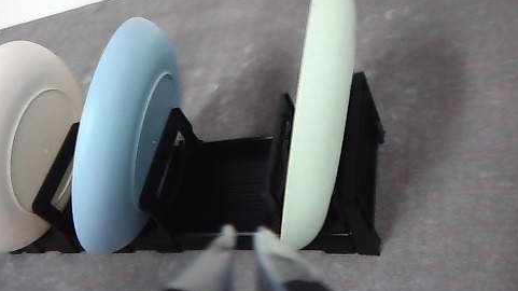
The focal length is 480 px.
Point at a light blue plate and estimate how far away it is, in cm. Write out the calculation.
Position in the image: (133, 96)
Opposite edges: (92, 251), (152, 24)
Span in pixels = √((152 - 92)² + (251 - 24)²) = 235 px
Actual span ≈ 18.2 cm
Depth = focal length × actual span / span in pixels = 480 × 18.2 / 235 = 37.2 cm
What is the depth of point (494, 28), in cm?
45.6
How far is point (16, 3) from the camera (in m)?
0.90
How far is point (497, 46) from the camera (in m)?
0.44
